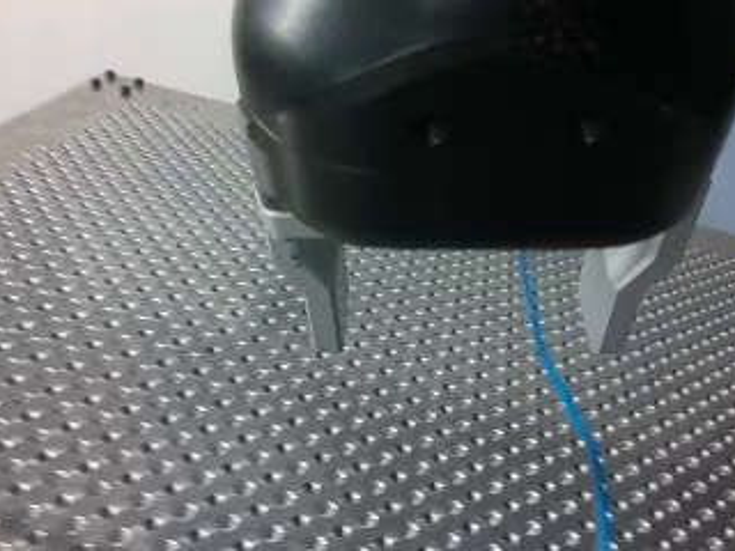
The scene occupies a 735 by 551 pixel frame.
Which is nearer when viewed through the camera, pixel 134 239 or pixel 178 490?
pixel 178 490

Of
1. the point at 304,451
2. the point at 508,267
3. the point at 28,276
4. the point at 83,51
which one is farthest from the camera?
the point at 83,51

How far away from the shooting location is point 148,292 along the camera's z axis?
17.64 inches

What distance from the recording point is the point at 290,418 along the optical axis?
0.376 m

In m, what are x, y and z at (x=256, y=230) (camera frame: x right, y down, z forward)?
(-0.084, -0.034, 0.538)

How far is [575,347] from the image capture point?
482mm

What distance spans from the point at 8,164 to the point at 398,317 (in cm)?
32.4

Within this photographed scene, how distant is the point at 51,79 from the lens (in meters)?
1.225

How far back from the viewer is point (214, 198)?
56.8 cm

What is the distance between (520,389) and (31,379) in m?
0.275

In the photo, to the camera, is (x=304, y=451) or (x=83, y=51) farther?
(x=83, y=51)

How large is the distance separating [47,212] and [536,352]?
35.2 cm

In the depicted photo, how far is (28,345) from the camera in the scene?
0.393 meters

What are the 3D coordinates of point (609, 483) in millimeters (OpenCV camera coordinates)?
(134, 115, 377)

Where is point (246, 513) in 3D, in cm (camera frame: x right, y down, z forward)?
(-5.5, 10.9, 32.1)

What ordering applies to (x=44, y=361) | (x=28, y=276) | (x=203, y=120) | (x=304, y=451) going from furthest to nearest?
(x=203, y=120) → (x=28, y=276) → (x=44, y=361) → (x=304, y=451)

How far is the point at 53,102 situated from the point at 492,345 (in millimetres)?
469

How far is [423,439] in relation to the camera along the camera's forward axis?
38.2 cm

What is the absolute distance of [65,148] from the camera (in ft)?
1.951

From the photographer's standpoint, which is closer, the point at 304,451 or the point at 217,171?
the point at 304,451

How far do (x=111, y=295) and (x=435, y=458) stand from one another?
0.222 m

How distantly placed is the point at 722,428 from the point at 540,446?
13.6 cm

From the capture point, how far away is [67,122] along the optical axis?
63.6 centimetres
